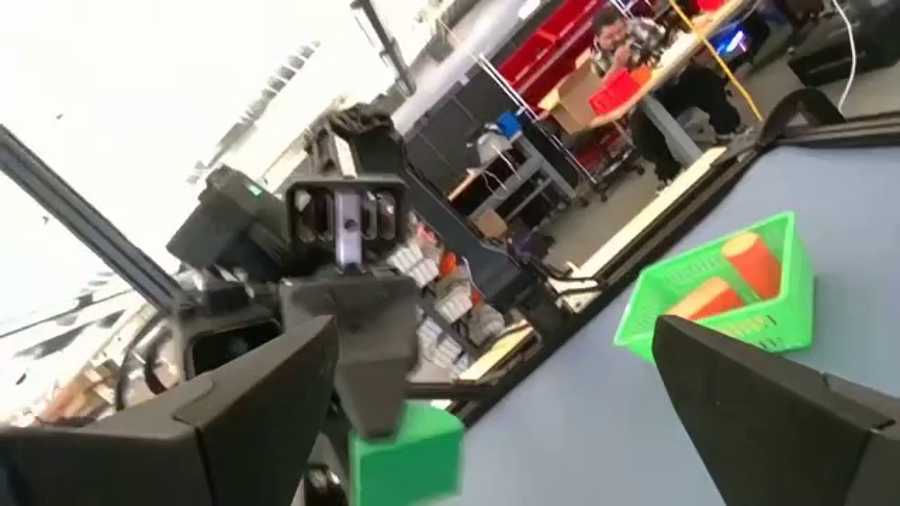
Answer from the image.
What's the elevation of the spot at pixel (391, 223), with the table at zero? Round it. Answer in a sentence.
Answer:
Measured up from the table, the spot at pixel (391, 223) is at 28 cm.
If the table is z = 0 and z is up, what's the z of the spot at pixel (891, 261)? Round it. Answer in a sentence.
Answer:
Measured up from the table, the spot at pixel (891, 261) is at 0 cm.
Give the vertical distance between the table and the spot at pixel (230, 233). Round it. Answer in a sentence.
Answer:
Relative to the table, the height of the spot at pixel (230, 233) is 34 cm.
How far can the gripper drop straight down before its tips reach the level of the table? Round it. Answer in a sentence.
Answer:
The fingertips are 24 cm off the table.
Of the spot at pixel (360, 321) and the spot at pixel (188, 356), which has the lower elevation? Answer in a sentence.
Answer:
The one that's lower is the spot at pixel (360, 321).
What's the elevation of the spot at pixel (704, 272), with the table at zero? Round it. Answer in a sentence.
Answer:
Relative to the table, the height of the spot at pixel (704, 272) is 3 cm.
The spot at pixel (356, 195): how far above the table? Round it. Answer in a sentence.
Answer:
The spot at pixel (356, 195) is 30 cm above the table.
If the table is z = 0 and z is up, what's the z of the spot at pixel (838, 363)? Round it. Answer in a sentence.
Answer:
Relative to the table, the height of the spot at pixel (838, 363) is 0 cm.
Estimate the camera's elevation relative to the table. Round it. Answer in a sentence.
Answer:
The lens's height over the table is 28 cm.
